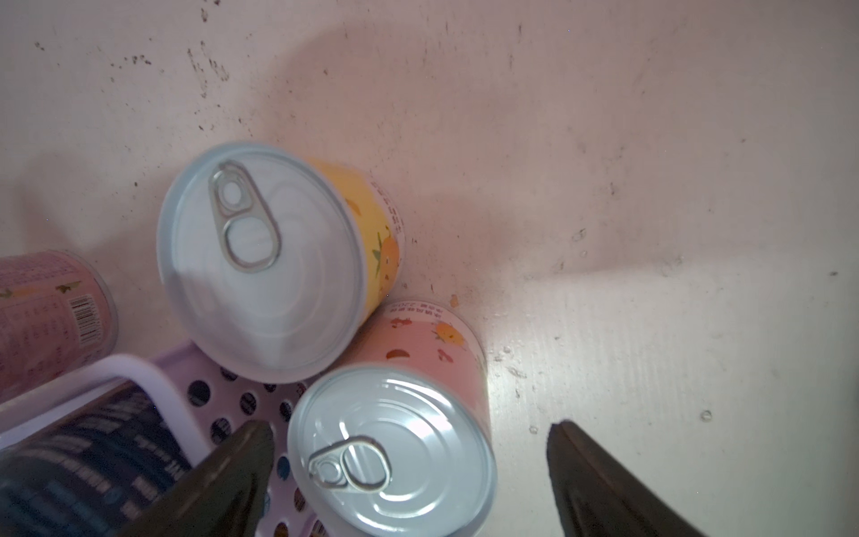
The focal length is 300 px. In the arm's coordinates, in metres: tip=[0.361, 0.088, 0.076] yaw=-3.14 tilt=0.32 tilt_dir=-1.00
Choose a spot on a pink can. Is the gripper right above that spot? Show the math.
Pink can: pixel (389, 455)
Spot straight below the gripper: (420, 422)
Offset right in the picture ≈ -0.011 m
Offset up in the picture ≈ -0.015 m
Picture right, in the arm's axes = (cos(yaw), sin(yaw)) = (cos(-3.14), sin(-3.14)) = (-1.000, -0.002)
Picture up, in the arm's axes = (-sin(yaw), cos(yaw)) = (0.002, -1.000)
Move = offset right * picture right + offset up * picture up = -0.011 * (-1.000, -0.002) + (-0.015) * (0.002, -1.000) = (0.011, 0.015) m
New position = tip + move = (0.361, 0.088) + (0.011, 0.015) = (0.372, 0.103) m
Distance to move = sqrt(0.011^2 + 0.015^2) = 0.019 m
Lined up (within 0.02 m)? 0.019 < 0.02, so yes
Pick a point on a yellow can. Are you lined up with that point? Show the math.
Yellow can: pixel (260, 260)
Spot straight below the gripper: (420, 422)
Offset right in the picture ≈ -0.055 m
Offset up in the picture ≈ 0.050 m
Picture right, in the arm's axes = (cos(yaw), sin(yaw)) = (cos(-3.14), sin(-3.14)) = (-1.000, -0.002)
Picture up, in the arm's axes = (-sin(yaw), cos(yaw)) = (0.002, -1.000)
Move = offset right * picture right + offset up * picture up = -0.055 * (-1.000, -0.002) + 0.050 * (0.002, -1.000) = (0.055, -0.050) m
New position = tip + move = (0.361, 0.088) + (0.055, -0.050) = (0.416, 0.038) m
Distance to move = sqrt(0.055^2 + (-0.050)^2) = 0.074 m
Lined up (within 0.02 m)? 0.074 >= 0.02, so no
